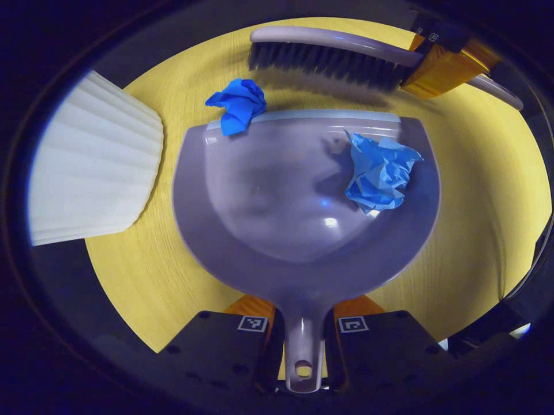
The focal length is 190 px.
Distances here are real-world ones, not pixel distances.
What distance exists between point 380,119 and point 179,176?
0.572ft

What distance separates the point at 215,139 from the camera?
0.150m

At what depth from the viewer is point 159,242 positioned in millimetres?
171

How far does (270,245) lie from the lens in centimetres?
14.3

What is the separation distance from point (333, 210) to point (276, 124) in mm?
93

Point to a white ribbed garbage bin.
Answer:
(91,167)

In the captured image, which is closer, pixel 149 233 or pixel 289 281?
pixel 289 281

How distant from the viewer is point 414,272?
0.421 ft

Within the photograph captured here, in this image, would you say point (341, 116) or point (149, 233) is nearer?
point (341, 116)

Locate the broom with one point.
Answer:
(333, 52)

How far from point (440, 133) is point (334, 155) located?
5.38 inches

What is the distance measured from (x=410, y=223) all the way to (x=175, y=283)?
0.771 ft

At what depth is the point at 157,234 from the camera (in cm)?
17.2

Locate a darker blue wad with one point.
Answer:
(238, 104)

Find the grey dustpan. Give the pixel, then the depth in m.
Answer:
(281, 202), 0.146 m

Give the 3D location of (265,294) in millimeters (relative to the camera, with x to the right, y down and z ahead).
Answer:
(-9, 63, 107)

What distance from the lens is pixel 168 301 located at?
0.171 m

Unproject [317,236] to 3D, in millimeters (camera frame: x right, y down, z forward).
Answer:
(31, 25, 139)

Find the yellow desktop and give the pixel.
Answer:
(483, 190)

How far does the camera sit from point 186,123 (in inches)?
6.70

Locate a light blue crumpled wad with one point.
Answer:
(379, 173)

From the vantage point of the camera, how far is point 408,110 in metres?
0.133
